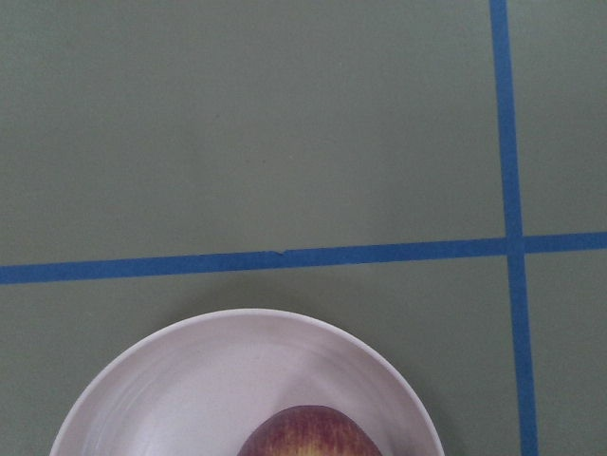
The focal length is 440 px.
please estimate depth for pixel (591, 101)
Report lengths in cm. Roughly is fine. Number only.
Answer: 25
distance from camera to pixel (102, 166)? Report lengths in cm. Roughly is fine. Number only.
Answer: 24
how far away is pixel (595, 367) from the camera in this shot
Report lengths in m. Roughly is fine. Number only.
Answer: 0.25
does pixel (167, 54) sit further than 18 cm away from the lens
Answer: Yes
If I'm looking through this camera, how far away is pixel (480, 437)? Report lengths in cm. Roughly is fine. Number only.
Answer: 25
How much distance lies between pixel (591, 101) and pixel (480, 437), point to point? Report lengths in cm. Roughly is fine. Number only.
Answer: 20
